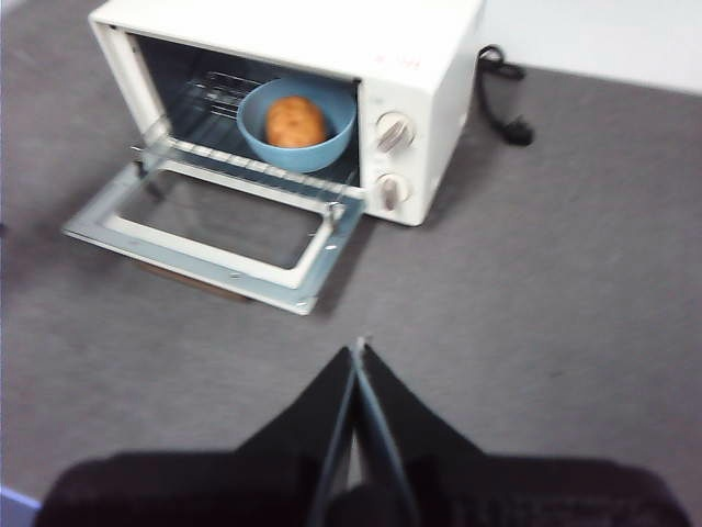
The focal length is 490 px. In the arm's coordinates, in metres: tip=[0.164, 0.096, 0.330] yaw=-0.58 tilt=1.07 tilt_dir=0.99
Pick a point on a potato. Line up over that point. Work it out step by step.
Potato: pixel (297, 122)
Going straight down, the gripper lands: below the image
Gap right in the image ≈ -0.062 m
Gap up in the image ≈ 0.355 m
Image right, in the arm's axes = (cos(yaw), sin(yaw)) = (cos(-0.58), sin(-0.58)) = (0.836, -0.548)
Image up, in the arm's axes = (-sin(yaw), cos(yaw)) = (0.548, 0.836)
Move = gap right × image right + gap up × image up = -0.062 × (0.836, -0.548) + 0.355 × (0.548, 0.836) = (0.143, 0.331) m
Target = tip + move = (0.164, 0.096) + (0.143, 0.331) = (0.307, 0.427) m
Distance to move = √(0.143² + 0.331²) = 0.361 m
Already lined up (within 0.02 m)? 0.361 ≥ 0.02, so no
